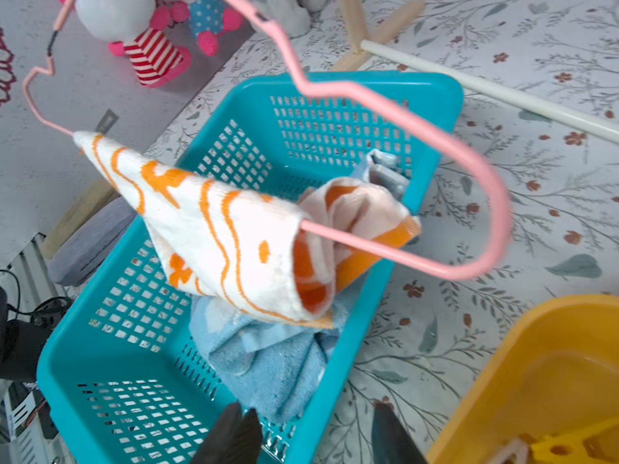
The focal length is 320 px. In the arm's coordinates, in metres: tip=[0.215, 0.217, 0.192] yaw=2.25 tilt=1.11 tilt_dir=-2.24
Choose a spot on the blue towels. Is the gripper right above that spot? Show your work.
Blue towels: at (274, 362)
Where the gripper would land: (406, 455)
Gap right in the image: about -0.092 m
Gap up in the image: about 0.060 m
Image right, in the arm's axes = (cos(yaw), sin(yaw)) = (cos(2.25), sin(2.25)) = (-0.628, 0.778)
Image up, in the arm's axes = (-sin(yaw), cos(yaw)) = (-0.778, -0.628)
Move = gap right * image right + gap up * image up = -0.092 * (-0.628, 0.778) + 0.060 * (-0.778, -0.628) = (0.011, -0.109) m
Target = tip + move = (0.215, 0.217) + (0.011, -0.109) = (0.226, 0.108) m
Length of the move = sqrt(0.011^2 + (-0.109)^2) = 0.110 m
Lined up (within 0.02 m)? 0.110 >= 0.02, so no
